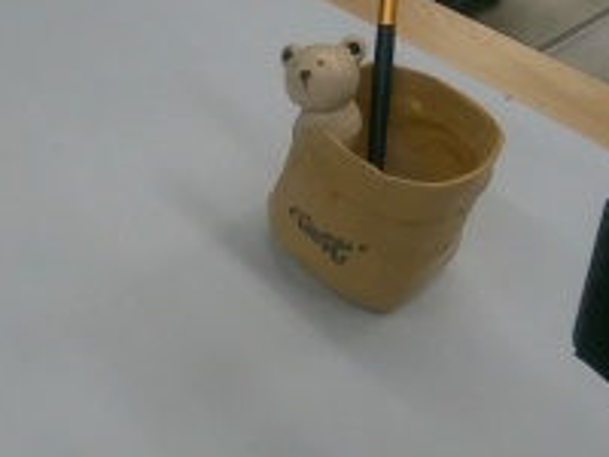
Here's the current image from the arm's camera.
1. From the camera, how far is point (299, 193)? Use cm.
27.8
2. Does the gap between the lens and point (470, 117) exceed 60cm? Yes or no?
no
3. Under 20cm from the camera, point (315, 56)? Yes or no?
no
